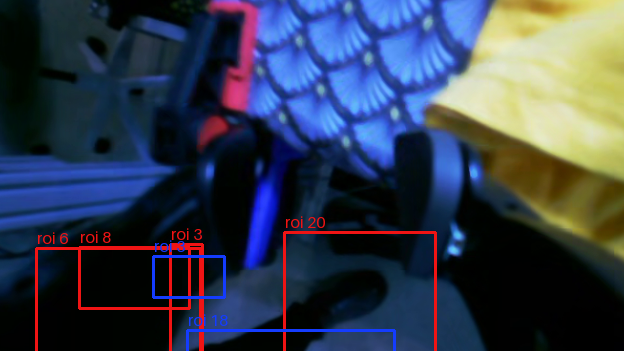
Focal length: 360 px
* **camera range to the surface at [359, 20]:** 16.0 cm
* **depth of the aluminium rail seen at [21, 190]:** 37.1 cm
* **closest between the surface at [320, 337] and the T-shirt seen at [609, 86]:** the T-shirt seen at [609, 86]
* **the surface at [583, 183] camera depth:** 11.3 cm
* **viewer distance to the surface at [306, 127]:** 17.4 cm
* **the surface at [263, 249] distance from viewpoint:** 25.5 cm
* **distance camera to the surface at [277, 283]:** 115.0 cm
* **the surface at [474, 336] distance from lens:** 84.3 cm
